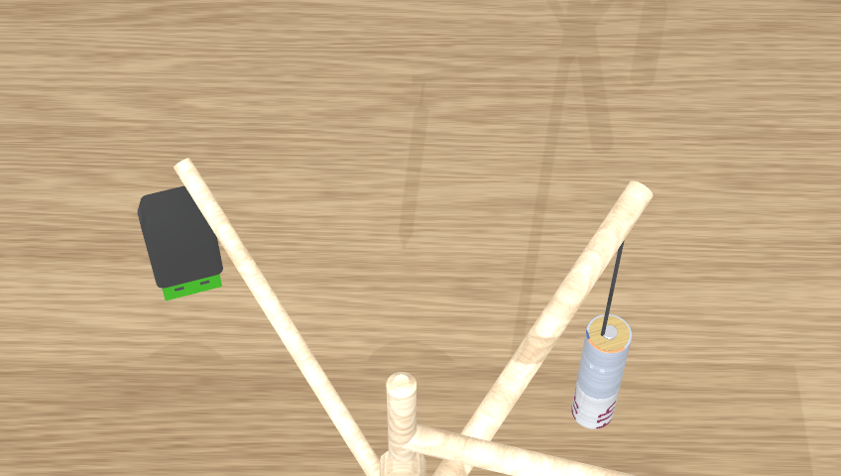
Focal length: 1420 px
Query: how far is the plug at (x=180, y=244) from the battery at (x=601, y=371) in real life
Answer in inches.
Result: 8
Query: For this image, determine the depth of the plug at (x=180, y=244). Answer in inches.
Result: 18
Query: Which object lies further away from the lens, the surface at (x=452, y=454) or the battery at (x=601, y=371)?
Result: battery at (x=601, y=371)
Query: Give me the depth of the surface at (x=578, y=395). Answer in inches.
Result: 24
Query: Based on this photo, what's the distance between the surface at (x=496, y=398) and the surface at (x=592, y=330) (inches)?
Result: 4
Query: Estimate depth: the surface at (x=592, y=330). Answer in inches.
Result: 22
